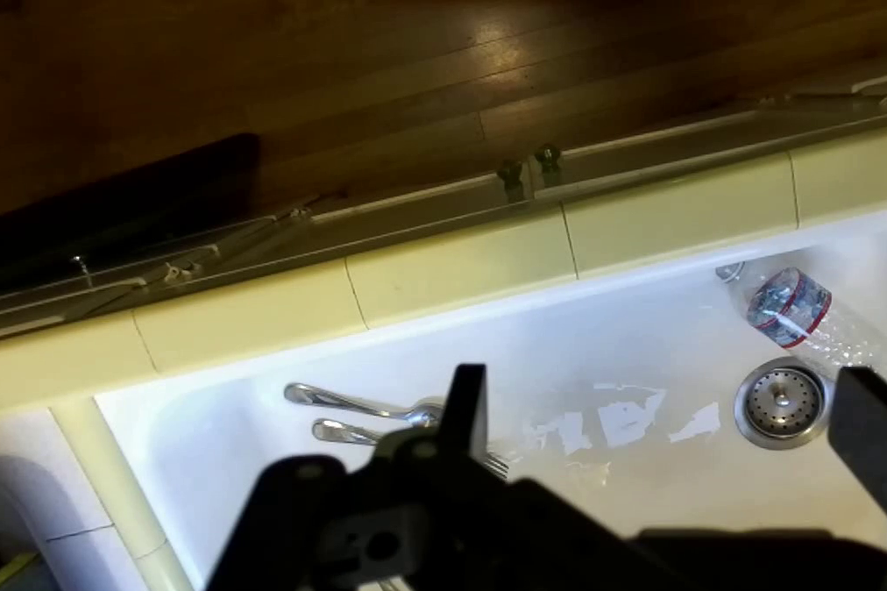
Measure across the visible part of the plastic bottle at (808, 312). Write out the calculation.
Real span: about 6.7 cm
Endpoints: (784, 347), (826, 289)
Span in the image = sqrt((826 - 784)^2 + (347 - 289)^2) = 72 px
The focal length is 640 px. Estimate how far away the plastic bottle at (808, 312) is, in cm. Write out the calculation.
Depth = focal length * real span / span in the image = 640 * 6.7 / 72 = 59.6 cm
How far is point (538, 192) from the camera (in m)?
0.51
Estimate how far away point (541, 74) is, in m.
1.00
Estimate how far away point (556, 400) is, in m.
0.68
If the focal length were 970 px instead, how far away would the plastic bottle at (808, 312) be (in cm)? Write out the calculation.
Depth = focal length * real span / span in the image = 970 * 6.7 / 72 = 90.3 cm
